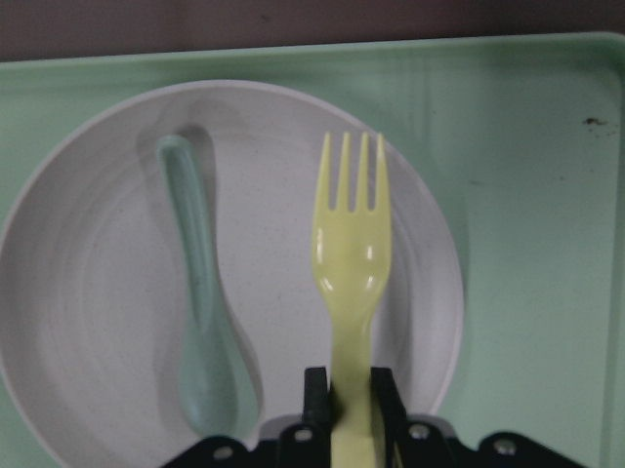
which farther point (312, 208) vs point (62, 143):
Point (312, 208)
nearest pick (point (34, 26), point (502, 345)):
Point (34, 26)
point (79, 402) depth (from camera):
214 millimetres
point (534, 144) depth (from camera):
212 millimetres
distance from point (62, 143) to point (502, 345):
217 millimetres
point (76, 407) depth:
214 millimetres
